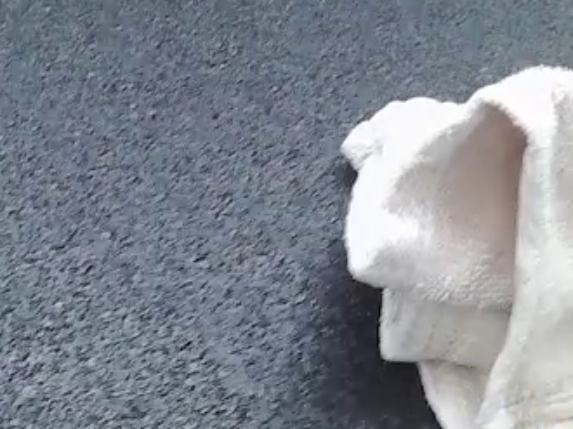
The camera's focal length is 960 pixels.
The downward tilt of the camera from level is 53 deg.
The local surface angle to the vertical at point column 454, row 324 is 7 deg.
